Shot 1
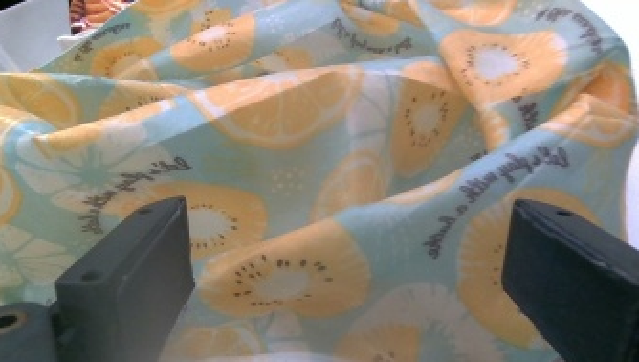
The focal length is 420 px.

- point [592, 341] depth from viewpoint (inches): 3.1
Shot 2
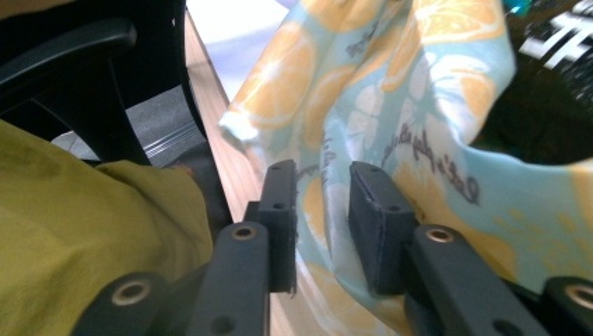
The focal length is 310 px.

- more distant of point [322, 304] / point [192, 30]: point [192, 30]
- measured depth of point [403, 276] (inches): 3.0
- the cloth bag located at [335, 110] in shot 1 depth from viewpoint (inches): 5.5
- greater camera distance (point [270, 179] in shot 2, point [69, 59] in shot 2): point [69, 59] in shot 2
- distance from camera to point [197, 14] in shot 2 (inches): 17.0
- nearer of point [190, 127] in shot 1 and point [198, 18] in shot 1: point [190, 127] in shot 1
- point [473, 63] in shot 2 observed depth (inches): 4.1
